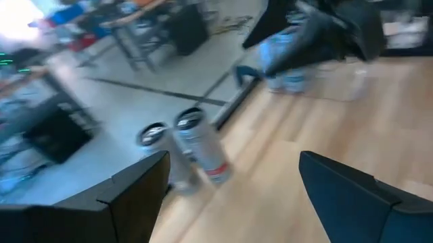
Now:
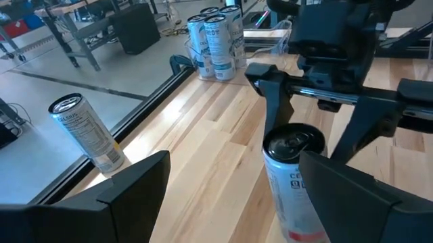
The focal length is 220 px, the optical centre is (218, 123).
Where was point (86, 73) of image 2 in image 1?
[144, 76]
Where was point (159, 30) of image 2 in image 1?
[207, 28]
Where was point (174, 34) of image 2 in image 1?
[224, 32]
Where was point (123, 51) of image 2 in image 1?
[175, 53]
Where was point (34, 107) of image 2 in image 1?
[104, 110]
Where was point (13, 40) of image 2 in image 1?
[85, 50]
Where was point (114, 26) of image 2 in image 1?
[169, 30]
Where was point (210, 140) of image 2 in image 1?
[290, 165]
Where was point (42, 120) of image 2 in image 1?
[111, 121]
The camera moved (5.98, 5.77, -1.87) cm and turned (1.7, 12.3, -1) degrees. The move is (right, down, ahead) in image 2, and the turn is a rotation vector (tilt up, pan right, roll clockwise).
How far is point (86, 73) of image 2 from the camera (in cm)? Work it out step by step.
Same point in image 1: (144, 76)
Lens distortion: small
Without the rotation = (144, 76) rotated by (-1.7, -12.3, 1) degrees = (88, 76)
Parallax in y = 76 − 73 = 3 px, too small to triangulate
Estimated depth ≈ 321.8 cm
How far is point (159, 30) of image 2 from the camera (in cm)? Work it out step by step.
Same point in image 1: (207, 28)
Lens distortion: small
Without the rotation = (207, 28) rotated by (-1.7, -12.3, 1) degrees = (161, 32)
Parallax in x = 161 − 159 = 2 px, too small to triangulate
Estimated depth ≈ 378.1 cm
